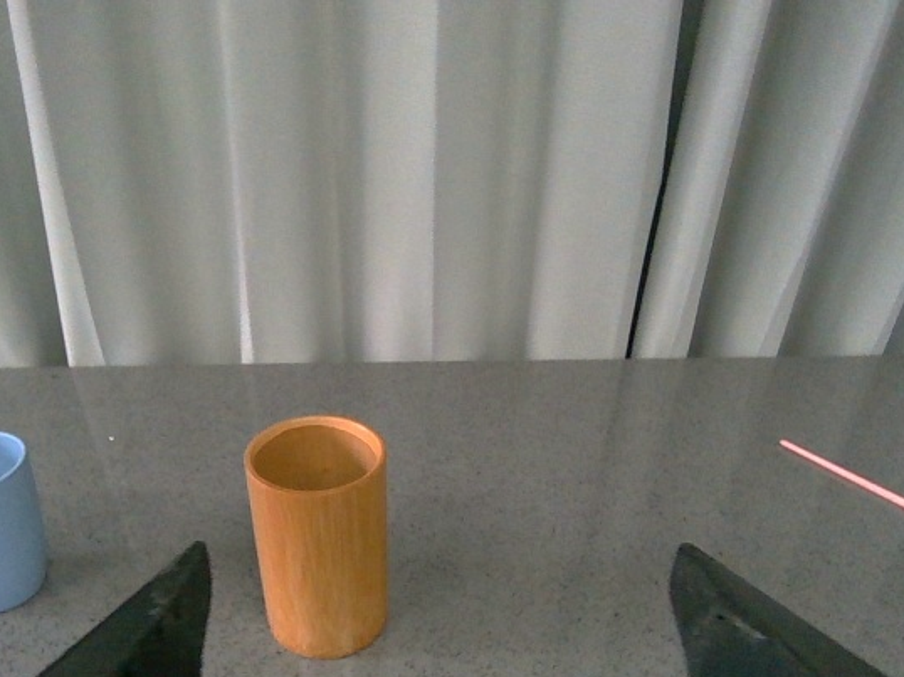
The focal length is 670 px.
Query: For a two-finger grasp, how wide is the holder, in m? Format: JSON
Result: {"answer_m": 0.076}
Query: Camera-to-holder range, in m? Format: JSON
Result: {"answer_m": 0.359}
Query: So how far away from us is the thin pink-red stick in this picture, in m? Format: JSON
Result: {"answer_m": 0.568}
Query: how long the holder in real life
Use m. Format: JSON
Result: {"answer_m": 0.147}
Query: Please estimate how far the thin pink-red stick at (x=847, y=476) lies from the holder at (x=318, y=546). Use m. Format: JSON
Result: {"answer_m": 0.484}
